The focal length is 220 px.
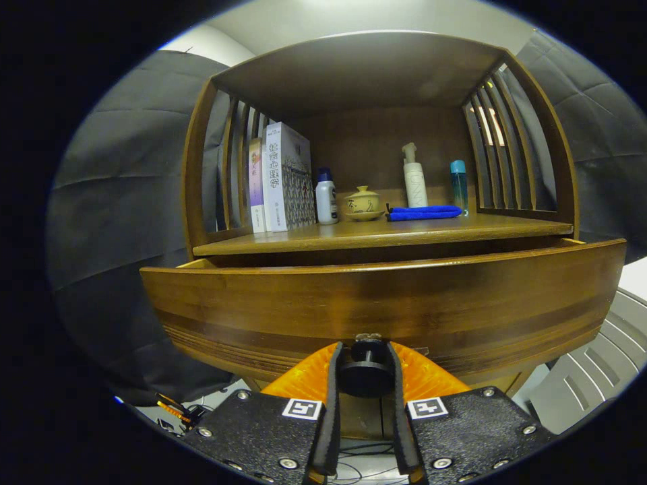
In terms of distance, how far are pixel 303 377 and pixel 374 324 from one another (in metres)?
0.061

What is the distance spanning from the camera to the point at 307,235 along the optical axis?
29.0 cm

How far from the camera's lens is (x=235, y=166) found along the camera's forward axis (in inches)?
16.21

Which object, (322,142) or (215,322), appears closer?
(215,322)

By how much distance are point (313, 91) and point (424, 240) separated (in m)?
0.478

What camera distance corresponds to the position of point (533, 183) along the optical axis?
220 millimetres

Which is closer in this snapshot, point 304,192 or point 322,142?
point 304,192

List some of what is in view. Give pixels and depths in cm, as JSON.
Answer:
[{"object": "drawer knob", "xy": [365, 376], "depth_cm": 9.7}, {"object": "countertop", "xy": [384, 234], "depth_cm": 22.2}]

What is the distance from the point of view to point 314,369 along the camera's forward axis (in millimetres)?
101

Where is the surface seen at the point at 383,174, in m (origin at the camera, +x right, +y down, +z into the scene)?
(0.149, -0.205, 0.536)

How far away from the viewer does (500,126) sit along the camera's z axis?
0.261 metres

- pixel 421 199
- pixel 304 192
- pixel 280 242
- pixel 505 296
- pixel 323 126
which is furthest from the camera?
pixel 323 126

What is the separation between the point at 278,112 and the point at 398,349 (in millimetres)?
651

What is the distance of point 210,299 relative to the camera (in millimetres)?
166

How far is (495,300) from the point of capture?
10.5cm

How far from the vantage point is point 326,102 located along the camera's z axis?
0.470 metres

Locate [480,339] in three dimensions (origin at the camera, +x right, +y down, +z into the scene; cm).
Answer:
(10.5, 7.8, 11.0)

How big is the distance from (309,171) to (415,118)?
1.116 feet
